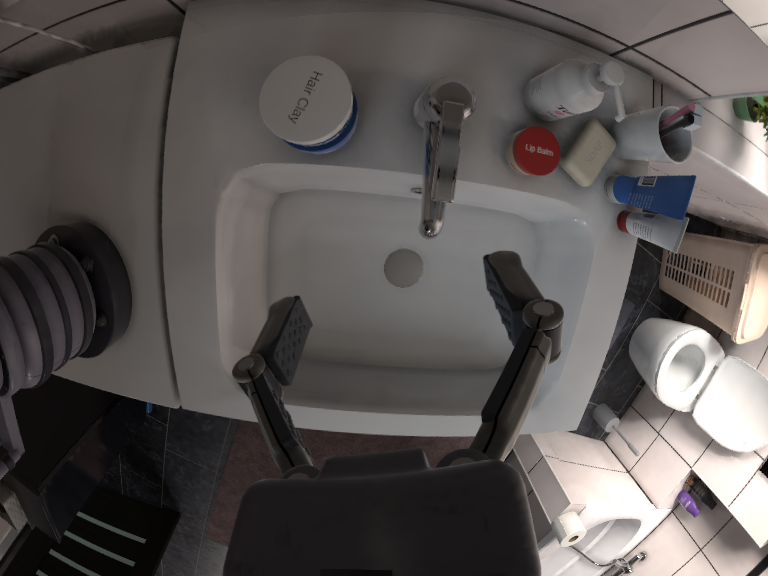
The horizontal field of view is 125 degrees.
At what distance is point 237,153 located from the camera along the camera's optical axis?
363mm

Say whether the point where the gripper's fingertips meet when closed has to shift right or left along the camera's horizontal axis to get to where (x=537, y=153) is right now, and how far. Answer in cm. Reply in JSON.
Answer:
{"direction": "right", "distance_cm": 16.4}

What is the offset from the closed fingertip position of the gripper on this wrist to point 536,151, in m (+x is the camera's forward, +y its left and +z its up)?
(0.210, -0.163, 0.154)

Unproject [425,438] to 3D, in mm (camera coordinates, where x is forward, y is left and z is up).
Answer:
(1533, -194, -702)

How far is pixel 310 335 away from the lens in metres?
0.541

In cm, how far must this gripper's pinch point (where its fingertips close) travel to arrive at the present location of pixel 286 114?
21.1

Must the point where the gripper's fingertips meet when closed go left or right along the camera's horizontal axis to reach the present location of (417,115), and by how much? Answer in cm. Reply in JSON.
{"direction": "right", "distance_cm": 3.2}

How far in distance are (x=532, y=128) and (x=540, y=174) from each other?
5.2 cm

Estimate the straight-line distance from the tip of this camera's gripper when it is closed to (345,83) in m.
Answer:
0.213

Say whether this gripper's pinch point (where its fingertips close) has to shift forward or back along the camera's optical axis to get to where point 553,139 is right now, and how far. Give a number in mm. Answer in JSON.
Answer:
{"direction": "forward", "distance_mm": 206}

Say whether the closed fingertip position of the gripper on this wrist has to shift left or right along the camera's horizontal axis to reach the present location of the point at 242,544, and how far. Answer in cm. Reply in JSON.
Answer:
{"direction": "left", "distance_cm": 2.8}

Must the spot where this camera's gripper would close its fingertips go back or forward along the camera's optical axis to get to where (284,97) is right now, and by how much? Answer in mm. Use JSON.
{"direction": "forward", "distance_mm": 122}

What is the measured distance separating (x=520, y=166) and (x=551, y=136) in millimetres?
52

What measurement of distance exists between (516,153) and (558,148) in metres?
0.054

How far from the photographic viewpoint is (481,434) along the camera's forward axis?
70 millimetres

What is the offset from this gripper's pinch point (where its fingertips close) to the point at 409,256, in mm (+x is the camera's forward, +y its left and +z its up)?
(385, -34, 52)

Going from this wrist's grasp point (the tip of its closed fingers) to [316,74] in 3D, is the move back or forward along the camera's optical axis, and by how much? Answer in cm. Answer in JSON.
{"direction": "forward", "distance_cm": 11.8}

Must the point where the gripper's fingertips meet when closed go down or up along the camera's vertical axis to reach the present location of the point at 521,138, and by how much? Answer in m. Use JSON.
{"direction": "up", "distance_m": 0.166}

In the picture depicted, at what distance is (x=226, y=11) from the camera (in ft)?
1.003

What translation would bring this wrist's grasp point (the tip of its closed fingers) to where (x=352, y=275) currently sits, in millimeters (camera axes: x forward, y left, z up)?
(391, 50, 24)
